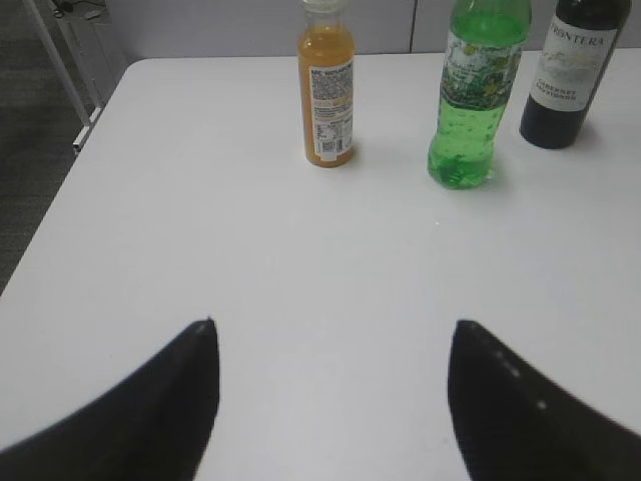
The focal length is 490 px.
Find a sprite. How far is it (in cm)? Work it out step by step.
Pixel: (473, 95)
Edges: (440, 86), (509, 97)
Size in pixels = √((509 − 440)² + (97 − 86)²) = 70 px
Real size ≈ 5.8 cm
Depth = focal length × real size ÷ size in pixels = 490 × 5.8 ÷ 70 = 40.6 cm
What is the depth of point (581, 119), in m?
0.50
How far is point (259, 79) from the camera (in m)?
0.65
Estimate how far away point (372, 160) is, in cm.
53.2
